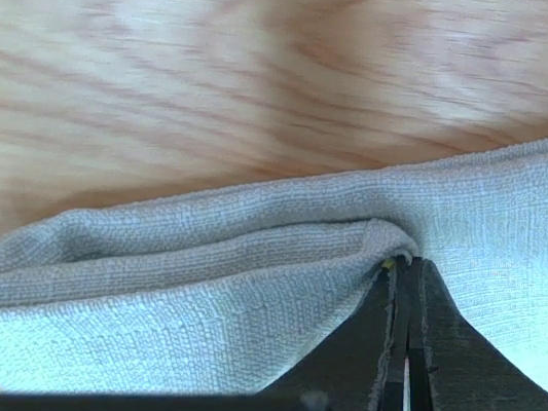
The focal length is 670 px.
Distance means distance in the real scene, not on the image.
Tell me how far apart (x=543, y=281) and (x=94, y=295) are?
10.0cm

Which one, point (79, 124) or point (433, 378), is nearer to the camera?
point (433, 378)

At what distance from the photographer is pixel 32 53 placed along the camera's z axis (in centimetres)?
13.3

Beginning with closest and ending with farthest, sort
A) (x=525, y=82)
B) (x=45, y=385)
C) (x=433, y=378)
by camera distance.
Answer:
(x=433, y=378) → (x=525, y=82) → (x=45, y=385)

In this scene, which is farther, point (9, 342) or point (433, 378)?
point (9, 342)

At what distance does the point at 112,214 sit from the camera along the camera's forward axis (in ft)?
0.483

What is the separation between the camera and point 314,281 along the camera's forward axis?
0.139 m

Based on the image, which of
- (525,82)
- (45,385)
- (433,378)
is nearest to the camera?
(433,378)

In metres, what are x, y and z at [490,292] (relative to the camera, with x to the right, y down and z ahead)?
(0.052, 0.021, 0.155)

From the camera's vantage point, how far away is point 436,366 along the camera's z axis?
0.085 metres

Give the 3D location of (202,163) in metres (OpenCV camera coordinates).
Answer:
(-0.014, -0.009, 0.145)

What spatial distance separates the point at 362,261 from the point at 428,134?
0.030 metres

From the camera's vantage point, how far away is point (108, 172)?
0.146m

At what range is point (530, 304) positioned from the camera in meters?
0.156

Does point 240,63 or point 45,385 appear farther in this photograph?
point 45,385

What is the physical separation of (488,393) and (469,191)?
0.234ft

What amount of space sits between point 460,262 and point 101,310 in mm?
77

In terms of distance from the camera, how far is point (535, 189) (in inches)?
5.43

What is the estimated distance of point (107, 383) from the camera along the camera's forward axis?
15.3 cm

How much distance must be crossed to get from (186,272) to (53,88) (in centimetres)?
4.4

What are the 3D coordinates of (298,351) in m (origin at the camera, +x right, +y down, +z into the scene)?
(0.006, 0.031, 0.146)

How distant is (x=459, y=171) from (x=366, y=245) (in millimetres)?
26

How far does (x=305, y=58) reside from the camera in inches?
5.18
